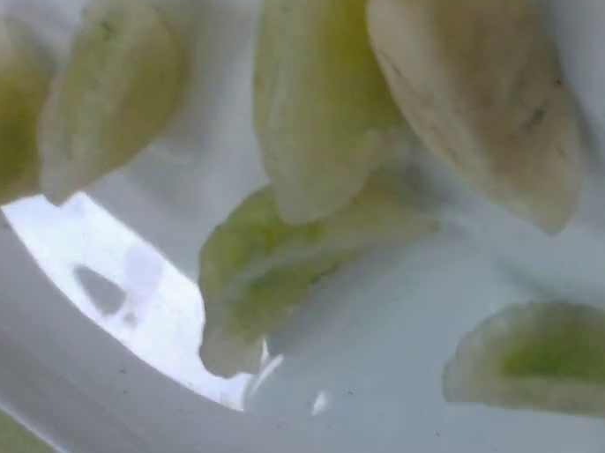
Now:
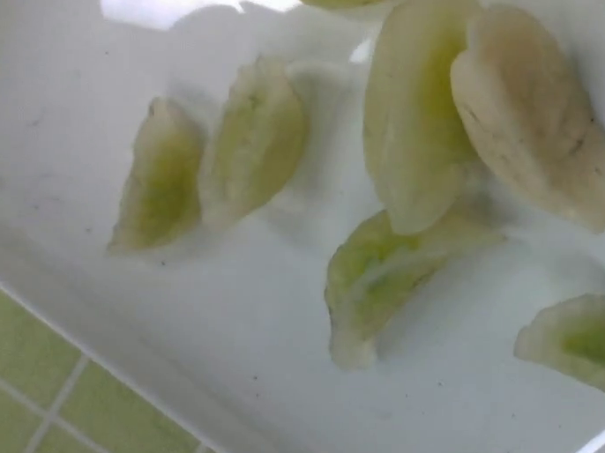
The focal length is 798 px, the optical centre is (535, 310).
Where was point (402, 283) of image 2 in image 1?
[302, 280]
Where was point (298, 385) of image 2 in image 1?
[178, 383]
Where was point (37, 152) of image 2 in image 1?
out of view
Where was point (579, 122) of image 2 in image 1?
[540, 86]
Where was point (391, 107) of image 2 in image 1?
[283, 51]
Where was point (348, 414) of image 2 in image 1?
[241, 421]
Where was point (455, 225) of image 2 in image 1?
[373, 209]
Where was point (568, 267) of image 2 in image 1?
[517, 265]
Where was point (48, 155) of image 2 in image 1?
out of view
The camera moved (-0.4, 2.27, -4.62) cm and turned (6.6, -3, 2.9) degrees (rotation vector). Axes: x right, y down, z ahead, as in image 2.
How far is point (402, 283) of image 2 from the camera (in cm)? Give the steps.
Same point in image 1: (302, 280)
Lens distortion: small
Corrected for the turn = (302, 280) rotated by (-6.6, 3, -2.9) degrees = (347, 382)
Shift in y = 382 - 283 = 99 px
Pixels from centre = 382 - 310 = 72 px
Depth = (focal length * move down - pixels from centre * move ahead) / shift = (798 * 2.27 - 72 * (-4.62)) / 99 = (1811.46 - (-332.64)) / 99 = 2144.1 / 99 = 21.7 cm
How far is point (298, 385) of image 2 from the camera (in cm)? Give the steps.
Same point in image 1: (178, 383)
Lens distortion: small
Corrected for the turn = (178, 383) rotated by (-6.6, 3, -2.9) degrees = (227, 491)
Shift in y = 491 - 385 = 106 px
Pixels from centre = 491 - 310 = 181 px
Depth = (focal length * move down - pixels from centre * move ahead) / shift = (798 * 2.27 - 181 * (-4.62)) / 106 = (1811.46 - (-836.22)) / 106 = 2647.68 / 106 = 25.0 cm
